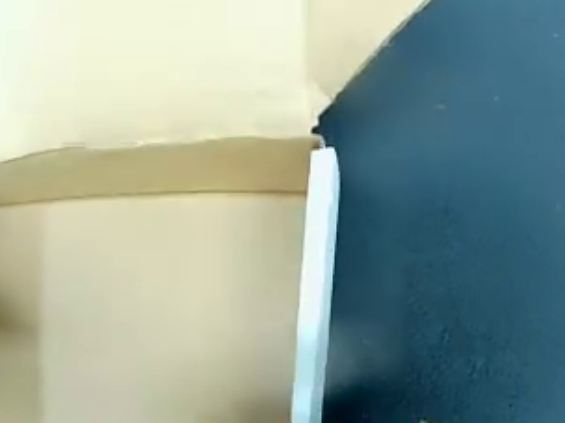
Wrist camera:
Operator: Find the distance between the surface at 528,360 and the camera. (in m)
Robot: 0.109
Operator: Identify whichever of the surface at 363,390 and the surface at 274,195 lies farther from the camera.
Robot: surface at 274,195
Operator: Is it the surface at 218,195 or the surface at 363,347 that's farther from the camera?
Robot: surface at 218,195
